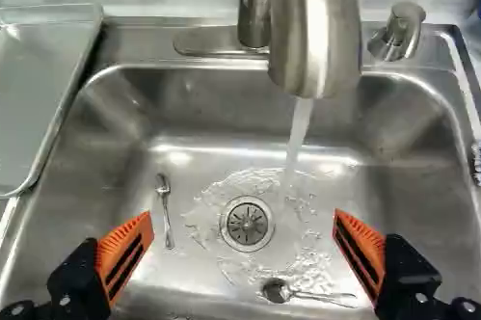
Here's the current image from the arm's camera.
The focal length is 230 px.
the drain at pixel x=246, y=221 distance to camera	18.0 inches.
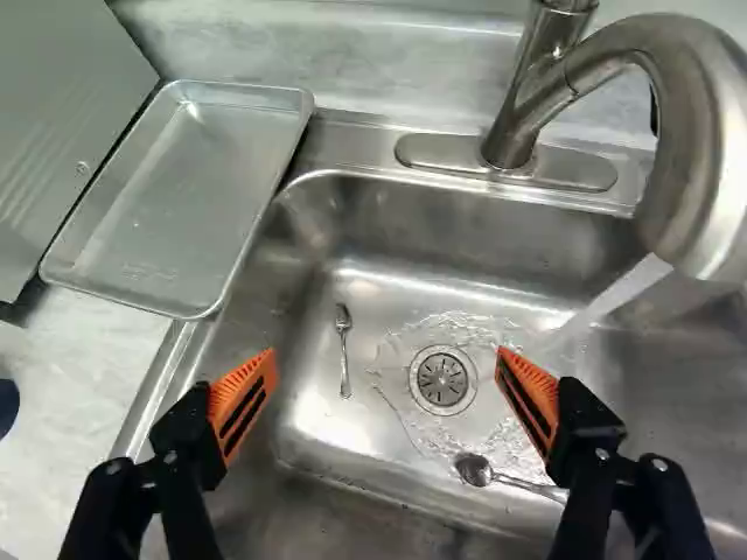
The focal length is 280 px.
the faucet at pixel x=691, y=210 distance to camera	3.9 inches.
